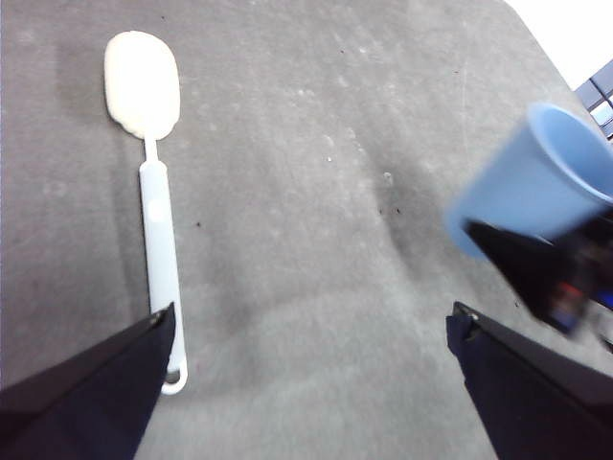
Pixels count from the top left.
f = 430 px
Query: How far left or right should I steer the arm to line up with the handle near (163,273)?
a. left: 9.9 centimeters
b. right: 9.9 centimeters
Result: a
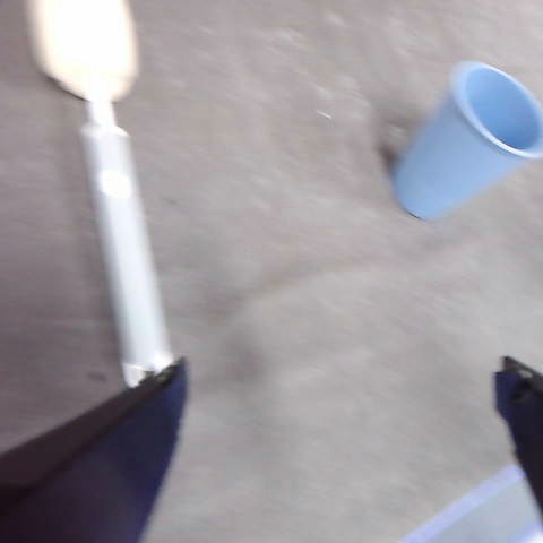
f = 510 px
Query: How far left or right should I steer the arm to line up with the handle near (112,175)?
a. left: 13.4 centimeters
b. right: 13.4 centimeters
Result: a
